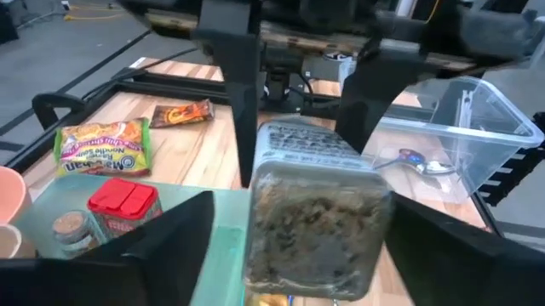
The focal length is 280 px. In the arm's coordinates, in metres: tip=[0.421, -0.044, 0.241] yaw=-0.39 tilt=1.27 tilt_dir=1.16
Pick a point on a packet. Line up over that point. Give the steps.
Packet: pixel (99, 149)
Where the gripper would land: (299, 203)
Offset right in the image ≈ -0.266 m
Offset up in the image ≈ 0.264 m
Image right, in the arm's axes = (cos(yaw), sin(yaw)) = (cos(-0.39), sin(-0.39)) = (0.925, -0.380)
Image up, in the arm's axes = (-sin(yaw), cos(yaw)) = (0.380, 0.925)
Move = offset right × image right + offset up × image up = -0.266 × (0.925, -0.380) + 0.264 × (0.380, 0.925) = (-0.146, 0.345) m
Goal = tip + move = (0.421, -0.044) + (-0.146, 0.345) = (0.275, 0.301) m
Length of the move = √((-0.146)² + 0.345²) = 0.375 m
Lined up before moving (within 0.02 m)? 0.375 ≥ 0.02, so no
